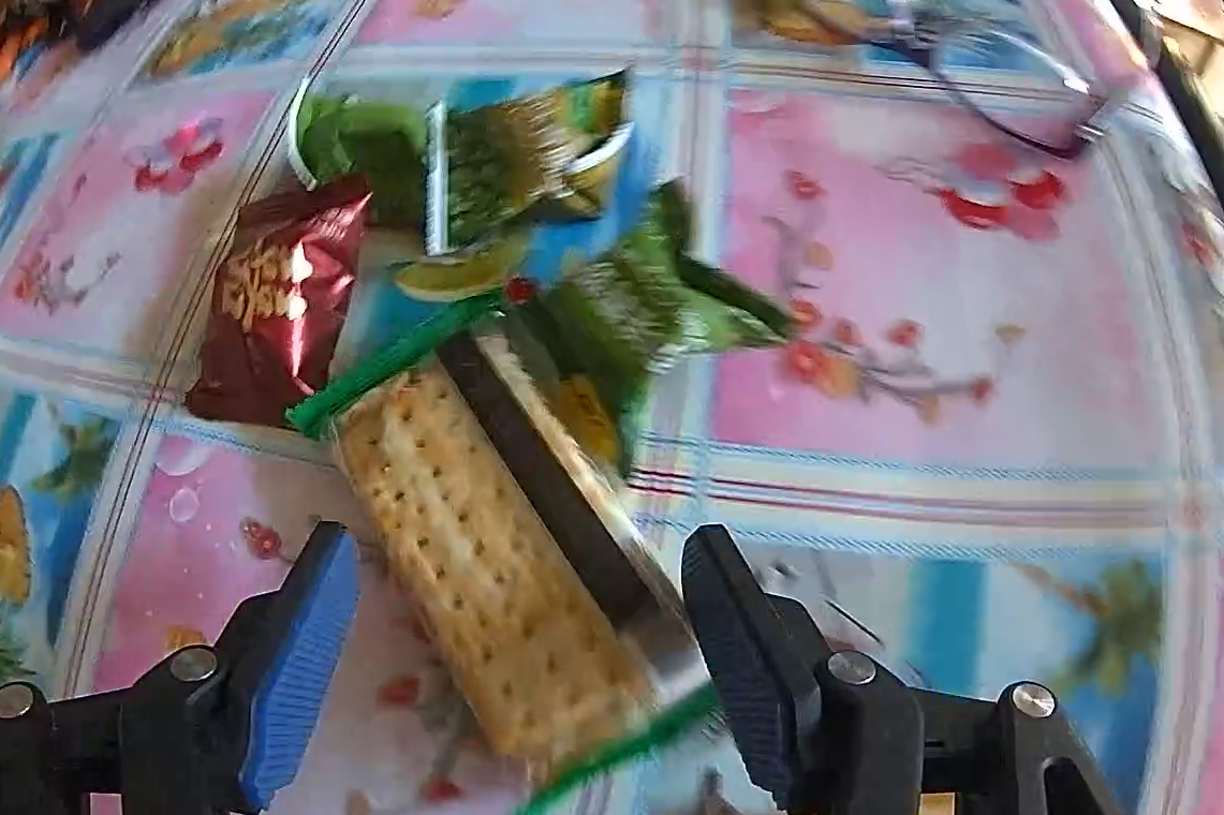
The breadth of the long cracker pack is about 5 centimeters.
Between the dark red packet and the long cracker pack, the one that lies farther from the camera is the dark red packet.
